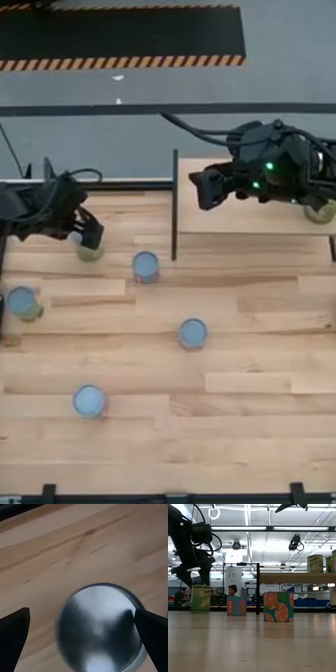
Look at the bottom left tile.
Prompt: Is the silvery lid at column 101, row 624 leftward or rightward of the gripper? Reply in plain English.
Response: Relative to the end effector, the silvery lid at column 101, row 624 falls on the right.

